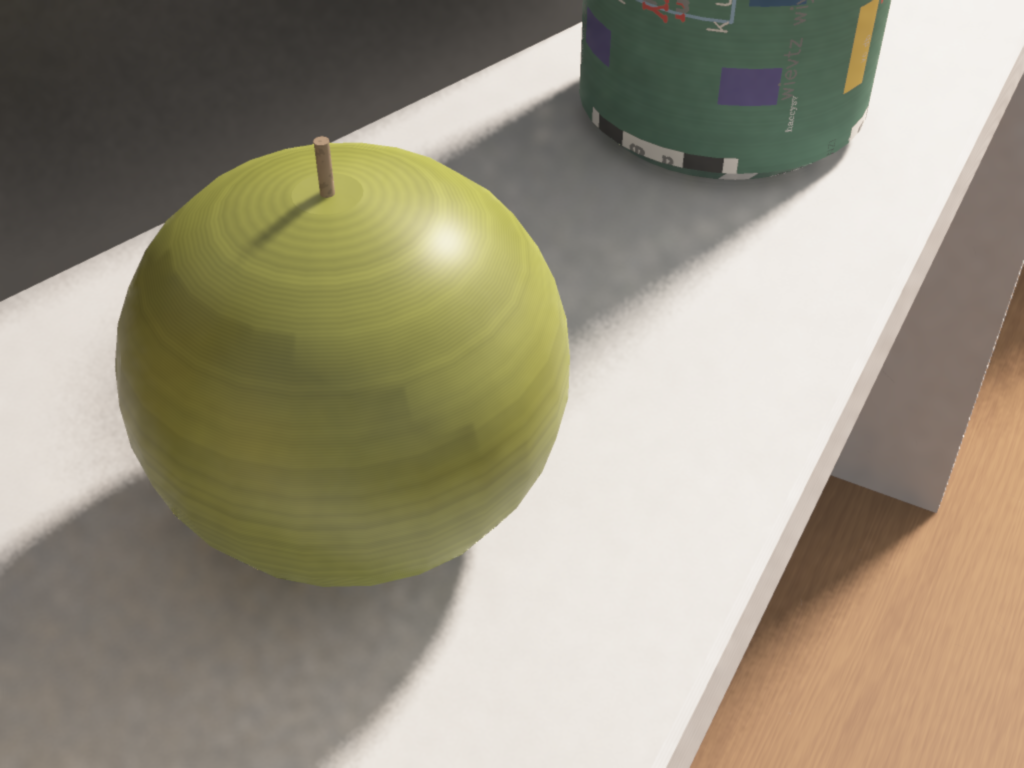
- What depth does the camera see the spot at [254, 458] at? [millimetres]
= 205
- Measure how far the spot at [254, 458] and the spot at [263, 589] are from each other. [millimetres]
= 54
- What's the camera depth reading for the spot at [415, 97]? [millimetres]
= 379
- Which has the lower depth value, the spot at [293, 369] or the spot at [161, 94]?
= spot at [293, 369]
